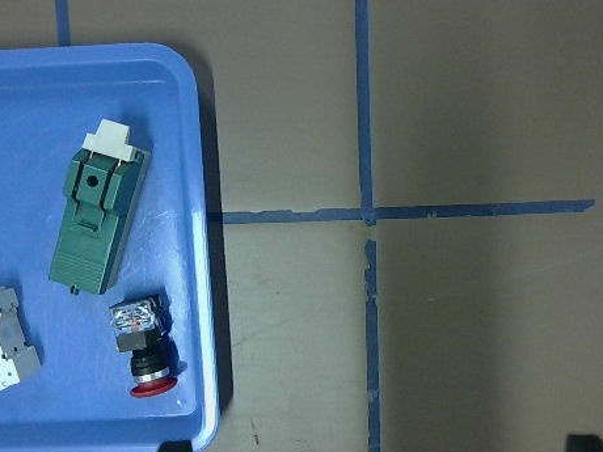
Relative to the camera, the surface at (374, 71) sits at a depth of 0.49 m.
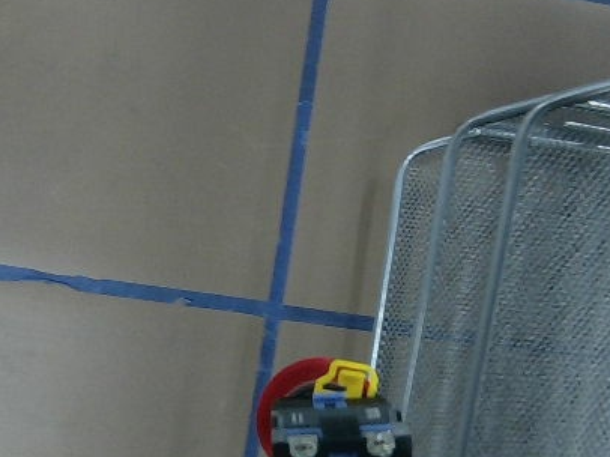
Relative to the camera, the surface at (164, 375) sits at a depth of 0.45 m.
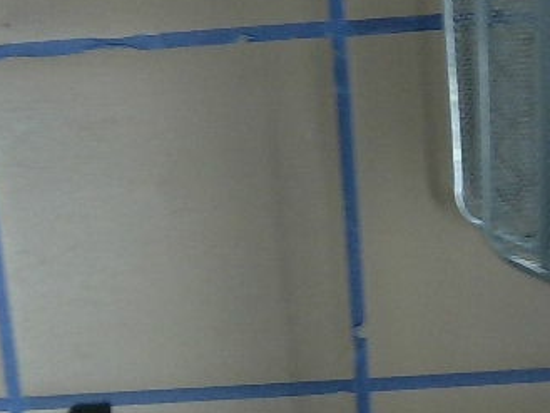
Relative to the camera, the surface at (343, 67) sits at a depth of 0.48 m.
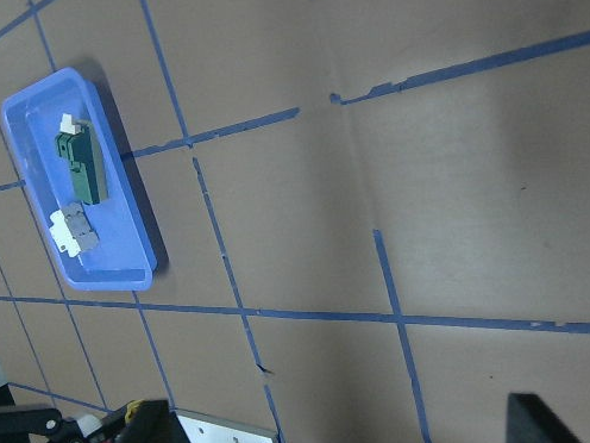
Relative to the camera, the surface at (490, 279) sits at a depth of 0.51 m.
